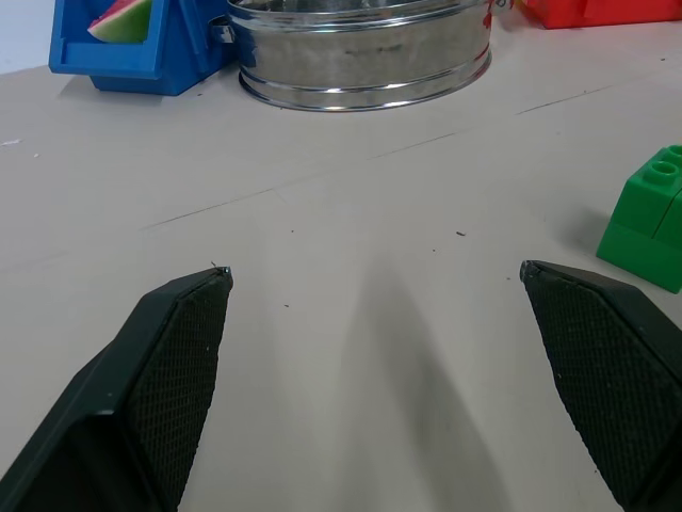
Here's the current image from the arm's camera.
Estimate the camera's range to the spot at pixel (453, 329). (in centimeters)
about 15.5 centimeters
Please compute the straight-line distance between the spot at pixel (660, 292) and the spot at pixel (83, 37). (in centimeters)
about 41.1 centimeters
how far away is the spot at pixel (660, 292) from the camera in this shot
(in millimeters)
about 161 millimeters
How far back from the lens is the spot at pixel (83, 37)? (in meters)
about 0.324 meters
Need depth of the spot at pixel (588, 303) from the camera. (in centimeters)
about 7.5 centimeters
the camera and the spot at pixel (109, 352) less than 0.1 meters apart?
yes
